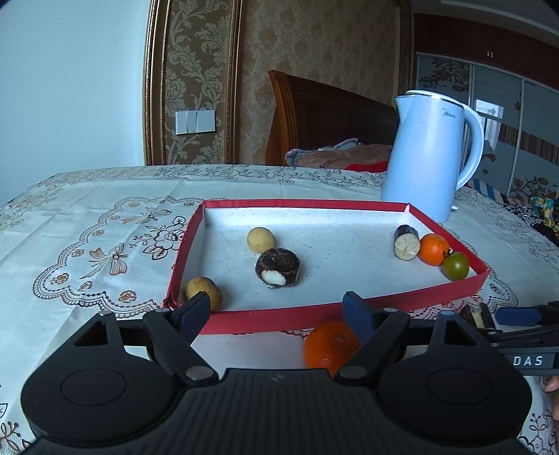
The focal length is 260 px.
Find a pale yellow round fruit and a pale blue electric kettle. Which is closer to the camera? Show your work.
Pale yellow round fruit: pixel (261, 239), depth ≈ 27.8 cm
Pale blue electric kettle: pixel (423, 177), depth ≈ 40.2 cm
Depths: 27.8 < 40.2
Answer: pale yellow round fruit
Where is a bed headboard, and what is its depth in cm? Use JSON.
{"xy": [315, 114], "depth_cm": 132.8}
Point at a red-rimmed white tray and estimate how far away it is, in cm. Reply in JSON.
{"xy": [342, 242], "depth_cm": 32.3}
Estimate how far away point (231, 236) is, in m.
0.318
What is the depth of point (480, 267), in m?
0.236
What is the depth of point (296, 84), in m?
1.209
